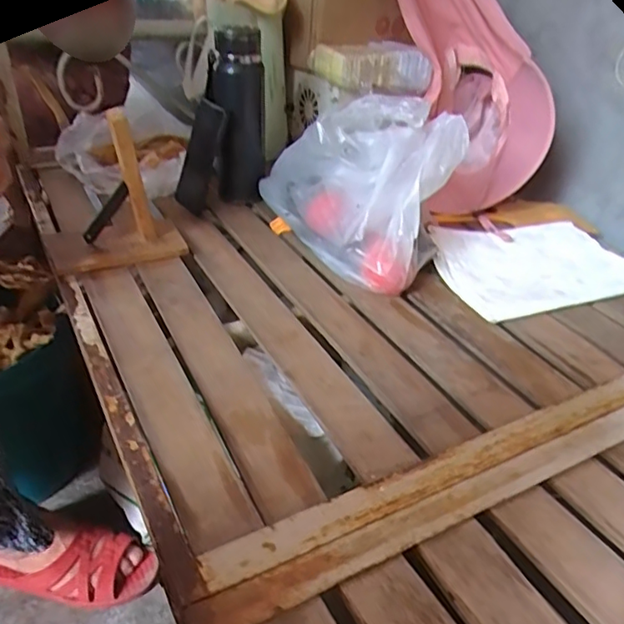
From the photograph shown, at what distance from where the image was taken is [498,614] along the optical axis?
1.325 feet

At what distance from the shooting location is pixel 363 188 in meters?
0.763

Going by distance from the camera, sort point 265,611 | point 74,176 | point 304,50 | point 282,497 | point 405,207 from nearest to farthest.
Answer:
point 265,611, point 282,497, point 405,207, point 74,176, point 304,50

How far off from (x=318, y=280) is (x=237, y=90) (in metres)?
0.372

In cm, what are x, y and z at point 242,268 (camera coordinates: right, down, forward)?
(-9.6, -6.0, 79.3)

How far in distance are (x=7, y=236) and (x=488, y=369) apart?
1185 millimetres

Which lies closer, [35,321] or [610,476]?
[610,476]

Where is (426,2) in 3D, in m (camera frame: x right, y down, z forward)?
(0.205, -0.555, 1.028)

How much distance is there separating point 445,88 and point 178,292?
67.5 cm

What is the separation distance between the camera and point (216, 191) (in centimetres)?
98.4

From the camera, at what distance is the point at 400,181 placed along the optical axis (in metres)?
0.735

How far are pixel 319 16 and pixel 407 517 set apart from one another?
0.933m

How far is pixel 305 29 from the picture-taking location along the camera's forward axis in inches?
42.30

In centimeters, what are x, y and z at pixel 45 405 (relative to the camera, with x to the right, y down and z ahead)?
(-37.1, 13.1, 79.9)

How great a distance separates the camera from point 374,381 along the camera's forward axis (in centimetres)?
61.0

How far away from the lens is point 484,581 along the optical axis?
1.394 ft

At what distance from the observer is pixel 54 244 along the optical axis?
0.798 metres

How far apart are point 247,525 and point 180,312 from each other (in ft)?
1.035

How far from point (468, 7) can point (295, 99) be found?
14.27 inches

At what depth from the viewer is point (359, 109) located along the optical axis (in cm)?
77.9

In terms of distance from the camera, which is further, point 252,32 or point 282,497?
point 252,32

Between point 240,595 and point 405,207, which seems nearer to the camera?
point 240,595

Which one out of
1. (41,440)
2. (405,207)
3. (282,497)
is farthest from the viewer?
(41,440)
